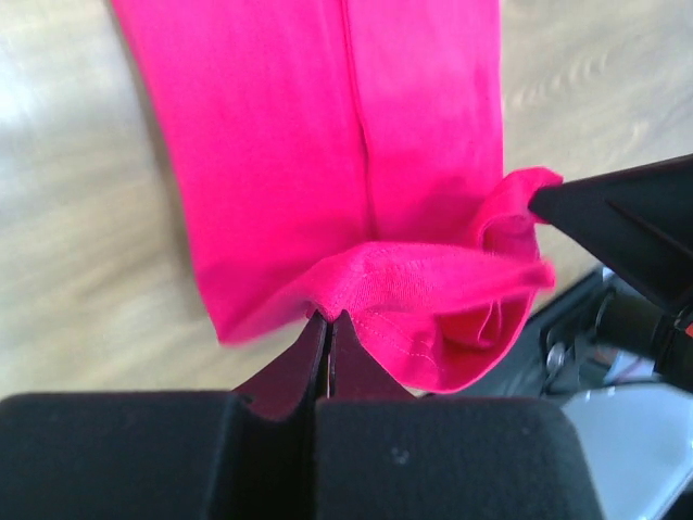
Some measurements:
Distance of the point at (250, 314) from the lens (centimetres)? Roughly is fine. The depth is 22cm.
Distance from the point at (34, 222) to the point at (49, 265) (centimetres)? Roughly is fine. I'd say 2cm.
Please compute the straight-line distance between the point at (250, 314) and the point at (202, 100). Answer in centimetres. Roughly is fine. Approximately 11cm.
farther from camera: the point at (34, 222) than the point at (673, 363)? no
Which one is less deep in the scene, the point at (26, 53) or the point at (280, 59)? The point at (26, 53) is the nearer one.
